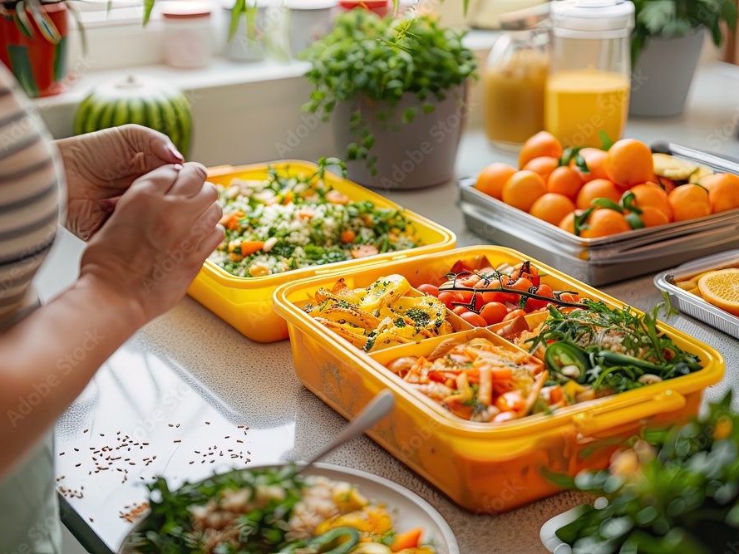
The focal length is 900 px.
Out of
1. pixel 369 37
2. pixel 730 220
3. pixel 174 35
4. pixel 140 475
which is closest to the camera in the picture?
pixel 140 475

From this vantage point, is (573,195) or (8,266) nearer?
(8,266)

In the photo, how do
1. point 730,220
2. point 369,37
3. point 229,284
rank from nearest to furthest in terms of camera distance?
point 229,284, point 730,220, point 369,37

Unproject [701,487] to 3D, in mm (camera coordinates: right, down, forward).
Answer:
(218, 139, 590)

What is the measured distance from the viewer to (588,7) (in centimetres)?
176

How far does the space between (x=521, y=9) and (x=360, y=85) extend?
813mm

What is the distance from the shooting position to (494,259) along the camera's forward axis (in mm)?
1239

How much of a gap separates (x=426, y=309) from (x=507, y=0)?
1425mm

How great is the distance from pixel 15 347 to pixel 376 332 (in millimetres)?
470

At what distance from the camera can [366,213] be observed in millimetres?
1403

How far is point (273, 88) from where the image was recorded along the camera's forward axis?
1.84 metres

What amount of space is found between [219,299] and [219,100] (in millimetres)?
681

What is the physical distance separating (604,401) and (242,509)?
0.34m

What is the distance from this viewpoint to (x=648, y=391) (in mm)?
856

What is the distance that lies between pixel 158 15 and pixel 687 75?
48.1 inches

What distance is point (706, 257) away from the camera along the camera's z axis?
1357mm

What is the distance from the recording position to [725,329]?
1.17 m

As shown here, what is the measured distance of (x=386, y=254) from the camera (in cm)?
124

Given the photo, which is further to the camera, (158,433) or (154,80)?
(154,80)

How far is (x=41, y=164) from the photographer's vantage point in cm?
68

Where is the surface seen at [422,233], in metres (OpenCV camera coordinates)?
(0.08, -0.07, 1.38)

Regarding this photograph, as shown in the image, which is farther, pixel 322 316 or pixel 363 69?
pixel 363 69

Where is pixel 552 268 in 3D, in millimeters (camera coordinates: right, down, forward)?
(243, -11, 1193)
